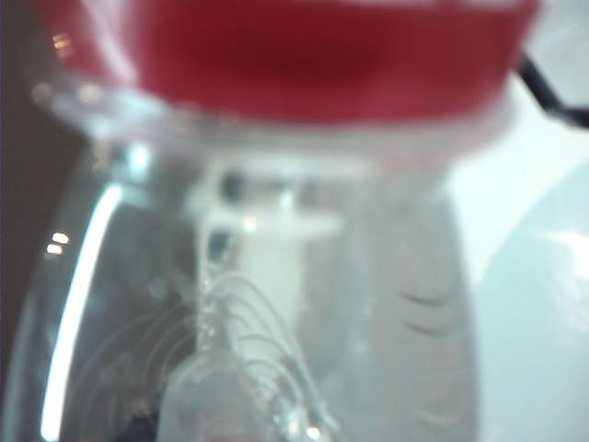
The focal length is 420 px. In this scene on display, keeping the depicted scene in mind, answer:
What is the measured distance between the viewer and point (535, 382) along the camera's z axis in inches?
7.11

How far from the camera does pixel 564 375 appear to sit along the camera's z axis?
0.167 metres

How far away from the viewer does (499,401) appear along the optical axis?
20.1 centimetres

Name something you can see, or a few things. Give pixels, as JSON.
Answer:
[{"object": "blurred bottle", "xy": [295, 64]}]

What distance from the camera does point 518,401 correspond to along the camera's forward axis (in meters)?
0.191

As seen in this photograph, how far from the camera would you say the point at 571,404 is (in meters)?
0.166

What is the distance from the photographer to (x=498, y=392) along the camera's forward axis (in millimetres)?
200

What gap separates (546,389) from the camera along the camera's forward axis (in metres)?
0.176
